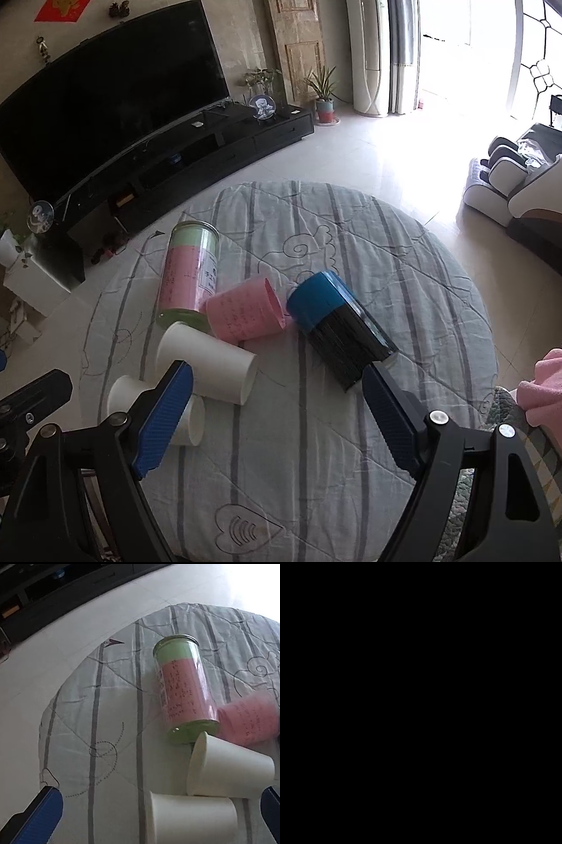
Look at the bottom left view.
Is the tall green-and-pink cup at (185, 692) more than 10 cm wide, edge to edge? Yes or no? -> no
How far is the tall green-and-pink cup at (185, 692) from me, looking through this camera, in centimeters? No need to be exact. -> 27
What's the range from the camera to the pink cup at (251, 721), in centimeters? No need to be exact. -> 26
